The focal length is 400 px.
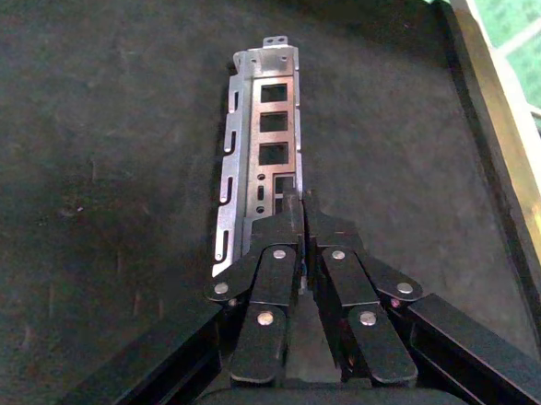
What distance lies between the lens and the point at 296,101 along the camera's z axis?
189 mm

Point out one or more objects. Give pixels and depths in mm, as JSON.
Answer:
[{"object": "black container", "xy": [71, 158], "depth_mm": 154}]

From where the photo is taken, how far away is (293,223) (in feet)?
0.476

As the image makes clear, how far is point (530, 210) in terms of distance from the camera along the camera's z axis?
33.3 centimetres

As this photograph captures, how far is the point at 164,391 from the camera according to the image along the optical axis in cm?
8.8

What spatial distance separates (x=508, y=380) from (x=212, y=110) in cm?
15.9

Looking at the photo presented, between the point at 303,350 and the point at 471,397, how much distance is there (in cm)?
10.2

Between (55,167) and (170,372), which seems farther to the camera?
(55,167)

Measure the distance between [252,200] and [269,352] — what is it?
9.9cm

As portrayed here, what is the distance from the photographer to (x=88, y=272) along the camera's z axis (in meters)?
0.148

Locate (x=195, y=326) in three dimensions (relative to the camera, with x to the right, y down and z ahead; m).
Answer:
(-0.017, 0.029, 0.094)

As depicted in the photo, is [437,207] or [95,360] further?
[437,207]

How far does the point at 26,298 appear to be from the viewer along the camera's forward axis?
0.446 ft

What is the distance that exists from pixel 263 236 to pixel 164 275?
0.051 m

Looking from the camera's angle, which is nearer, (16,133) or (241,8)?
(16,133)

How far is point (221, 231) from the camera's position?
6.72 inches

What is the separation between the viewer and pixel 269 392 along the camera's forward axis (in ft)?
0.231

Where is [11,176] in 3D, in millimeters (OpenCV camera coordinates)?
(-92, -9, 142)
